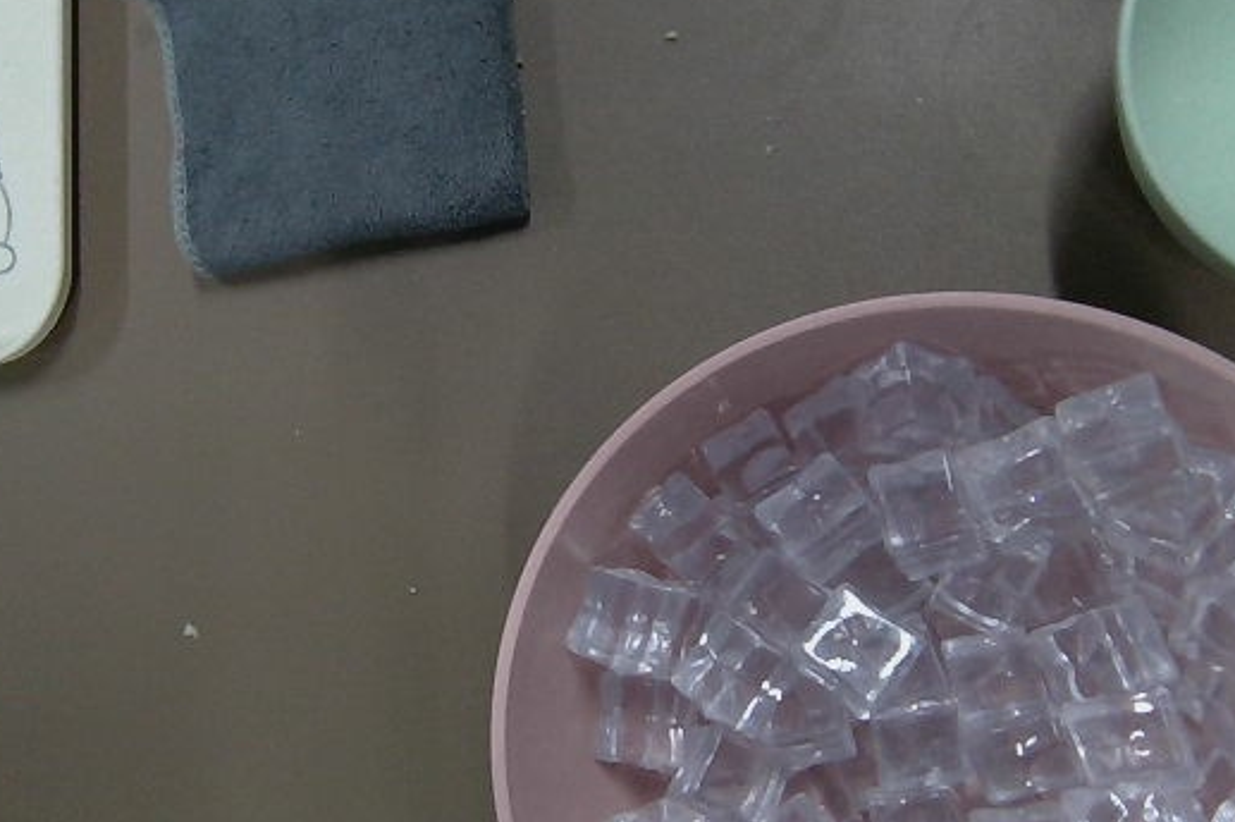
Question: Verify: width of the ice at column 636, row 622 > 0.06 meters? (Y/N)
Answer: N

